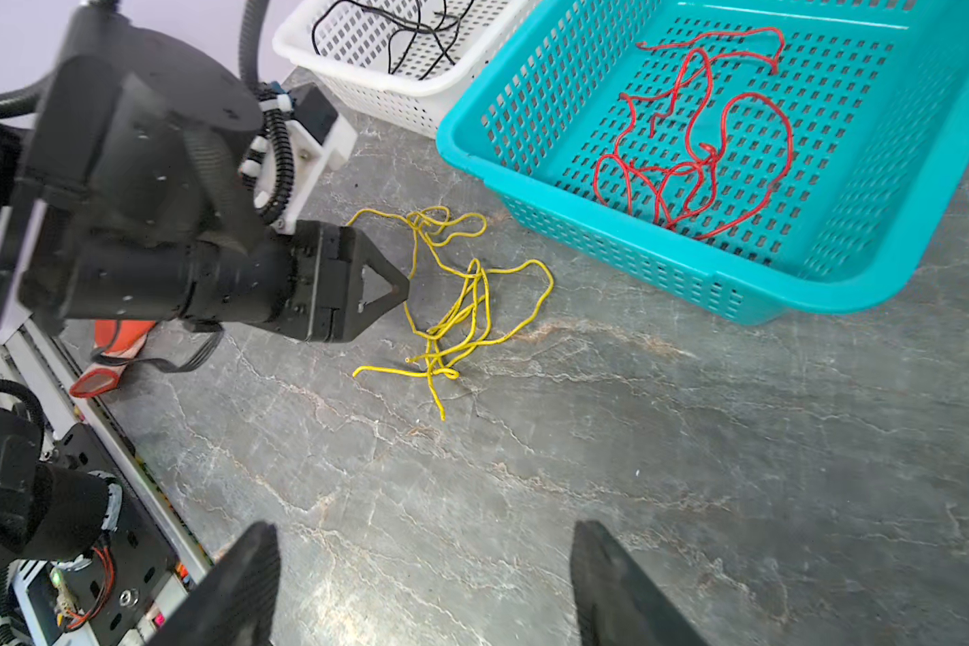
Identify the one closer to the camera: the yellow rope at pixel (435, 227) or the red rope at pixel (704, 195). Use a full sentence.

Of the yellow rope at pixel (435, 227) and the red rope at pixel (704, 195), the lower depth value goes to the red rope.

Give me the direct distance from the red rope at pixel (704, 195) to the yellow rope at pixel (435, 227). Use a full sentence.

distance from the red rope at pixel (704, 195) to the yellow rope at pixel (435, 227) is roughly 21.8 centimeters

